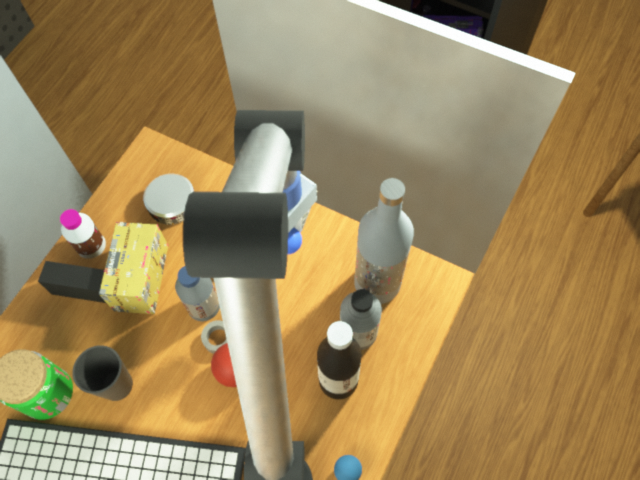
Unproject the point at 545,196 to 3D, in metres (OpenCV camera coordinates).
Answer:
(0.689, -0.133, 2.022)

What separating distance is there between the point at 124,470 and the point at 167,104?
1498 mm

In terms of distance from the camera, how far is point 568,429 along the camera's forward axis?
1.721m

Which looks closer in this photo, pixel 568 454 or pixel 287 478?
pixel 287 478

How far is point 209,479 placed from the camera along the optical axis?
932 mm

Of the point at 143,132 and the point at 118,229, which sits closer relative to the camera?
the point at 118,229

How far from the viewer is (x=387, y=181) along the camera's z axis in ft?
2.652

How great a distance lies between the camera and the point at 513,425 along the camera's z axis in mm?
1728

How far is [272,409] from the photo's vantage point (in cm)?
62.1

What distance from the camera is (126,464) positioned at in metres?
0.943

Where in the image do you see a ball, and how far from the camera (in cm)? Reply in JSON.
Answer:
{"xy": [348, 468], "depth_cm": 91.3}

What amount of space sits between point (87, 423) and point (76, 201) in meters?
0.883

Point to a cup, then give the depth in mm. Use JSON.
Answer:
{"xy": [102, 373], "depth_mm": 998}

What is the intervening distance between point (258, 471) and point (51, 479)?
37.4 centimetres

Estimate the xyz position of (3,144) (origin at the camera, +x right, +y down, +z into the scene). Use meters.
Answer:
(-0.670, -0.202, 1.400)

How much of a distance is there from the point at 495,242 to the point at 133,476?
1329 mm

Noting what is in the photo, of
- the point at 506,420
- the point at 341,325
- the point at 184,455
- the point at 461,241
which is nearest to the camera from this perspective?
the point at 341,325

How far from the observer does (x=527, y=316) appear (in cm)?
185.6

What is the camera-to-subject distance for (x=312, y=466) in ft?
3.127
